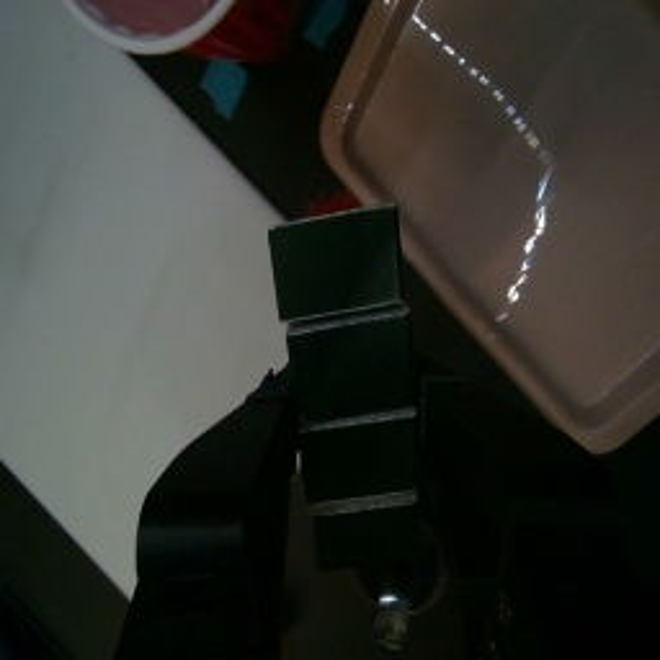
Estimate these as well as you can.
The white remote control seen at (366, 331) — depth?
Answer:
I don't see a white remote control.
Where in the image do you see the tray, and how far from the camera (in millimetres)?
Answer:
(529, 181), 230 millimeters
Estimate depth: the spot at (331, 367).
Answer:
That's 108 millimeters.
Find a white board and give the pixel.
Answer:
(117, 310)
